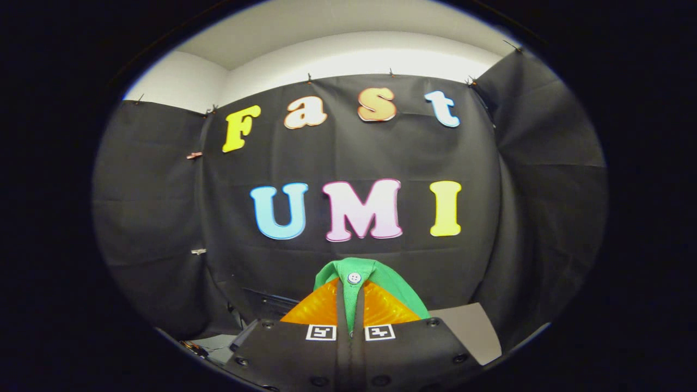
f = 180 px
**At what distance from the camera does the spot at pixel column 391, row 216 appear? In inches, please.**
31.3 in.

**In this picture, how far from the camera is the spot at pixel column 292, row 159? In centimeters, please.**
82.6 cm.

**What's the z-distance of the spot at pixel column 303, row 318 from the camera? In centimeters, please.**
7.6 cm.

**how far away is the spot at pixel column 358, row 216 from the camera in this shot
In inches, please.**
31.7 in.

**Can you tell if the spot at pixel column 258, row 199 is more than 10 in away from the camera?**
Yep.

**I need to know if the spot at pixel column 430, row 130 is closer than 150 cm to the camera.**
Yep.

